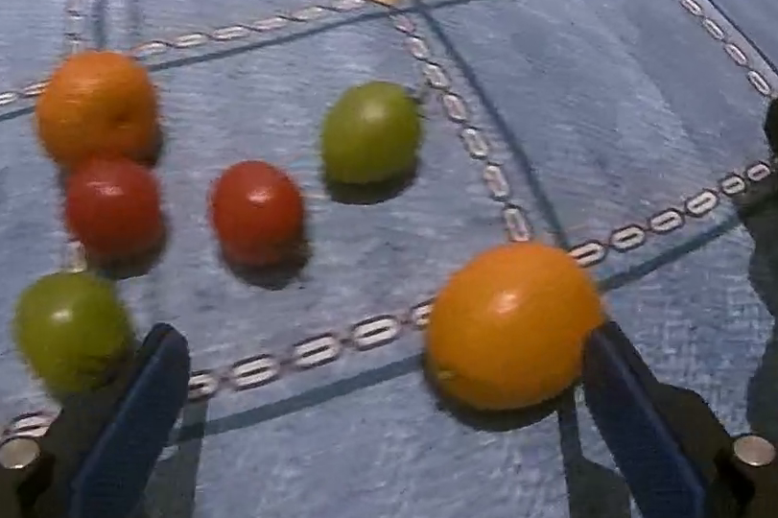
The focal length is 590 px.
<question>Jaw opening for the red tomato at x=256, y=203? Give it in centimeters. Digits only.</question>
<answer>2.4</answer>
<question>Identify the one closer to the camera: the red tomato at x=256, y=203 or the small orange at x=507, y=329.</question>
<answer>small orange</answer>
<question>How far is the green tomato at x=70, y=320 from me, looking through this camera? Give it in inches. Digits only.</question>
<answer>4.6</answer>
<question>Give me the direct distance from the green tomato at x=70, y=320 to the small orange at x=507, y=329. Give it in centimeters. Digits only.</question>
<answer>9.6</answer>
